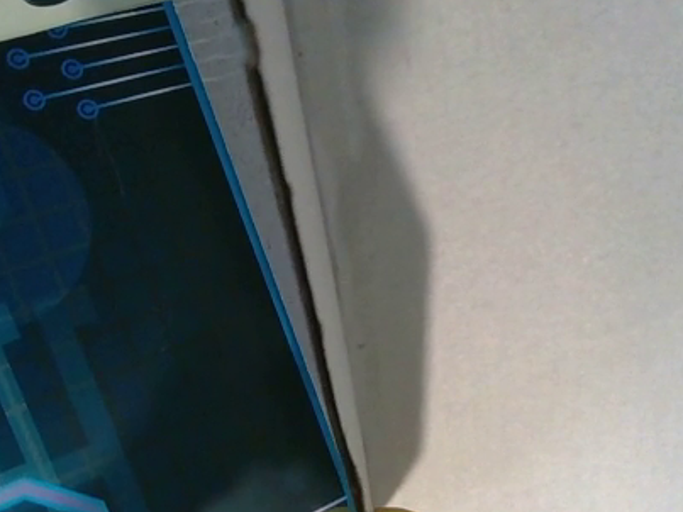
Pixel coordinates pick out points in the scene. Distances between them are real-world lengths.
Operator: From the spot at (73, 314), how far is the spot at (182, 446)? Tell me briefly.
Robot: Best guess: 152 mm.
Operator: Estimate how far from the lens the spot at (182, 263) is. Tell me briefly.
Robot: Around 618 mm.
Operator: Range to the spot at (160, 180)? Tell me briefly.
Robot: Around 619 mm.
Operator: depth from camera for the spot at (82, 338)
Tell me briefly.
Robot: Roughly 581 mm from the viewpoint.
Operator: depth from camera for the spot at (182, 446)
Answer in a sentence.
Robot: The spot at (182, 446) sits about 601 mm away.
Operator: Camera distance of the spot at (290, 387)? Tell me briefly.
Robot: About 643 mm from the camera.
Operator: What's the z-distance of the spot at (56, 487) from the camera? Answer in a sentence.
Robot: It's about 561 mm away.
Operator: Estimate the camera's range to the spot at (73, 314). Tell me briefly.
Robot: Approximately 581 mm.
